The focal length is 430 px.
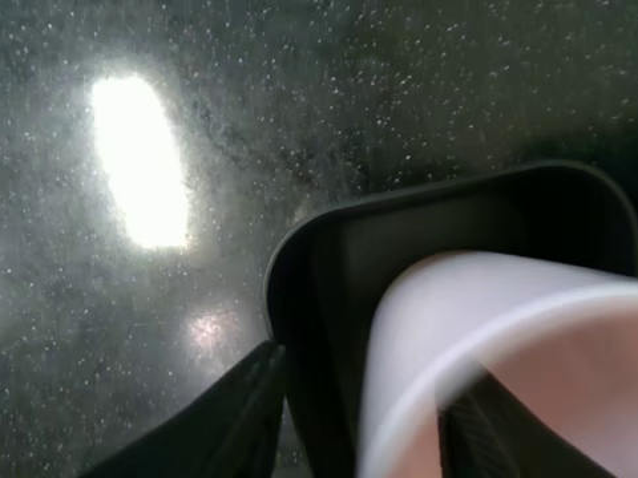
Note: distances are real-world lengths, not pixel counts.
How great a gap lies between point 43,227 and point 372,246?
10.4 cm

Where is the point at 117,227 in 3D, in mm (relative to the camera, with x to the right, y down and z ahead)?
(-63, -4, 139)

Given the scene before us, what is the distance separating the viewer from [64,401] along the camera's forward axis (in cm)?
14.8

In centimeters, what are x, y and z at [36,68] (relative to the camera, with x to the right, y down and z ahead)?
(-8.3, -5.1, 13.1)

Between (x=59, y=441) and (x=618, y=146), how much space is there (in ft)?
0.696

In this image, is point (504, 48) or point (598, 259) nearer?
point (598, 259)

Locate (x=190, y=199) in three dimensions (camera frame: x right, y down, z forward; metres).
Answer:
(-0.040, -0.012, 0.138)

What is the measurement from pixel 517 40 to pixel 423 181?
52mm

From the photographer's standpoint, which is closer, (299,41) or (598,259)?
(598,259)

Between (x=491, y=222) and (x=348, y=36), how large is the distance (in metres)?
0.073

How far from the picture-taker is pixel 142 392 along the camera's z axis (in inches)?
5.82

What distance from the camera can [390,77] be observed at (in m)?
0.132

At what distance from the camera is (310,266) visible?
0.454ft

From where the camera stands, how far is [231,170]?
136 millimetres

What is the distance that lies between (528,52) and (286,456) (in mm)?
156

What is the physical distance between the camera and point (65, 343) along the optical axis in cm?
14.5

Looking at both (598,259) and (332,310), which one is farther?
(332,310)

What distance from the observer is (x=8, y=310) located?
0.143m

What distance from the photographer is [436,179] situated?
0.137 metres

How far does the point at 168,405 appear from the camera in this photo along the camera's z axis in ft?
0.488

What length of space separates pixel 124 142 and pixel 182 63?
3.0 centimetres
